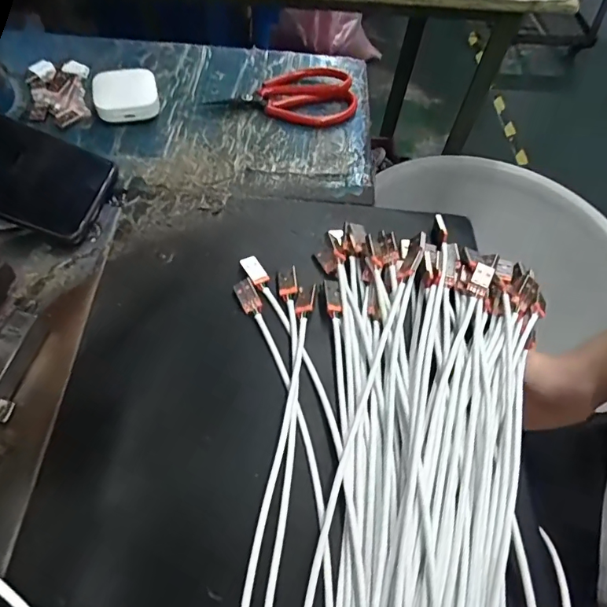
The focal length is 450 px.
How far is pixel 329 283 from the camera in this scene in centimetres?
28.8

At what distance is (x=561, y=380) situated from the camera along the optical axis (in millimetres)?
351

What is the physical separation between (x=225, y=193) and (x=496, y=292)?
0.203 meters

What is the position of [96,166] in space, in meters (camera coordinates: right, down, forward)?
(-0.149, -0.099, 0.324)

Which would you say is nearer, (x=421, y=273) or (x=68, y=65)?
(x=421, y=273)

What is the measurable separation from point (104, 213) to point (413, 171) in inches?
23.67

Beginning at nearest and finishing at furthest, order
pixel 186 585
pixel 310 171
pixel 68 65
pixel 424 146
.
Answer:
pixel 186 585
pixel 310 171
pixel 68 65
pixel 424 146

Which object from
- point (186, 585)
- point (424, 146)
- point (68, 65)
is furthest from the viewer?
point (424, 146)

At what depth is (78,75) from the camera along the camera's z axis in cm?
38.7

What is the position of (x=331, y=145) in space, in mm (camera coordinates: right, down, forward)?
(23, -130, 372)

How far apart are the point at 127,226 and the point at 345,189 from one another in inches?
6.39

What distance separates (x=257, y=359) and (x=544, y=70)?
2143mm

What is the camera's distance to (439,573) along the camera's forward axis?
19.5 centimetres

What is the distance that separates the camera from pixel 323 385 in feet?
0.851

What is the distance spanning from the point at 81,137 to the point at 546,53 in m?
2.116

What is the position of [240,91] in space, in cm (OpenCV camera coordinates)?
(-5.6, -18.9, 40.2)

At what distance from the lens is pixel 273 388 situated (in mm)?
260

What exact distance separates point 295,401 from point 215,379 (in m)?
0.050

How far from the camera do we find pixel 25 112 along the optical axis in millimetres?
358

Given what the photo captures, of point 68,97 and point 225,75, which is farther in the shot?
point 225,75

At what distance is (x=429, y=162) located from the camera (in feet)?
2.641

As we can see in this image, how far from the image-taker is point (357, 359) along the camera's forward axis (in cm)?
26.5

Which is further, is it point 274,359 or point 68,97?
point 68,97
